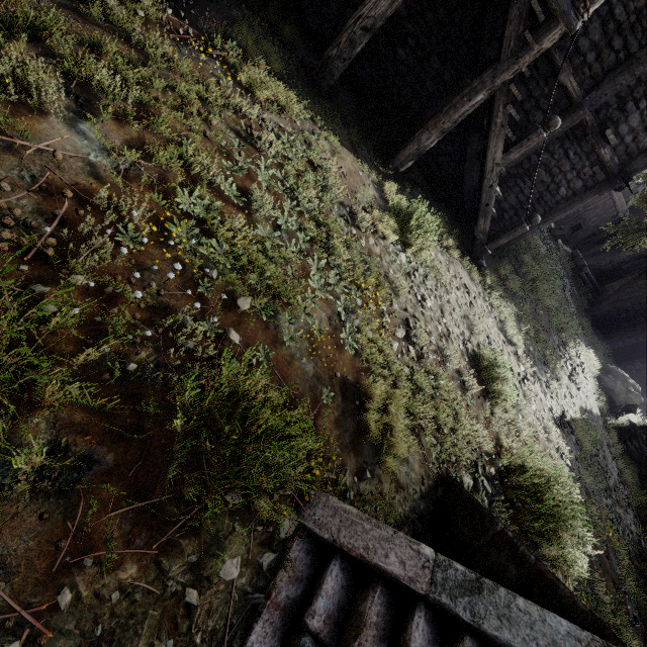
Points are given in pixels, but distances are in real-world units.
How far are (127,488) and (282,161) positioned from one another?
4.38 meters

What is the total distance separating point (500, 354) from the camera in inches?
296

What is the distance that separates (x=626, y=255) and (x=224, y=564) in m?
34.0

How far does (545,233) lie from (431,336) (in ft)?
61.5

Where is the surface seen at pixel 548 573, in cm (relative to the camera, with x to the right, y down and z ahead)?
(188, 209, 270)

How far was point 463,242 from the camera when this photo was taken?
9625mm

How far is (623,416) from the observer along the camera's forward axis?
13.5m

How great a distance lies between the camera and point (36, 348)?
1.98 m

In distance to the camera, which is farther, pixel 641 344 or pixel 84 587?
pixel 641 344

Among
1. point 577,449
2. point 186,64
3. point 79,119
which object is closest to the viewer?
point 79,119

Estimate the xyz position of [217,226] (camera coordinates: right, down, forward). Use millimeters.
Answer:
(-1071, -979, 3279)

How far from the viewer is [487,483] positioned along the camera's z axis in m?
4.85

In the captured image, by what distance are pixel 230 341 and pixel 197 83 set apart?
356 centimetres

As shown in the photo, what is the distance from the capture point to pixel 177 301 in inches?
107

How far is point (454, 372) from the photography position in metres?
5.71

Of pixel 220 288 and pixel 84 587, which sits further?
pixel 220 288

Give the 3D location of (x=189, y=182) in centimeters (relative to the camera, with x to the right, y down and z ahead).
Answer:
(-139, -146, 335)

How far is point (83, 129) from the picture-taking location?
279cm

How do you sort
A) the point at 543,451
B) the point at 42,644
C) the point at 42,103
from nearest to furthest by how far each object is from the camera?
1. the point at 42,644
2. the point at 42,103
3. the point at 543,451

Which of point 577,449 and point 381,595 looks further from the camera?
point 577,449

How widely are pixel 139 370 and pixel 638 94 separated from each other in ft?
38.6

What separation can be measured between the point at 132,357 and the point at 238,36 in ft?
19.1

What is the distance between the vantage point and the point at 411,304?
5.61m
